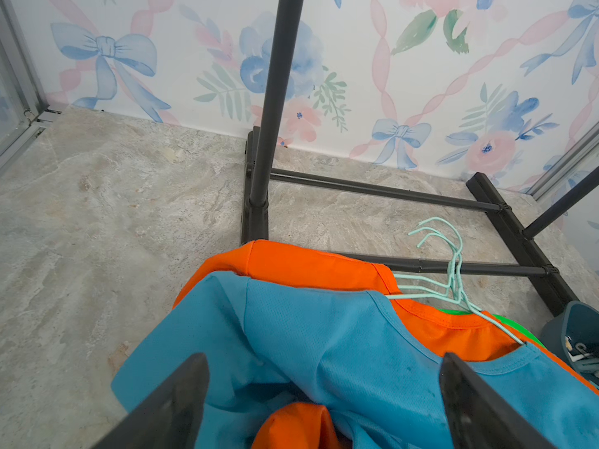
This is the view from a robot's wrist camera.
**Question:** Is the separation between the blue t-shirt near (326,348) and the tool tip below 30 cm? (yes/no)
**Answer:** yes

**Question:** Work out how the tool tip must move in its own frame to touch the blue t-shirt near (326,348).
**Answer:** 0.1 cm to the right, 9.1 cm down, 7.5 cm forward

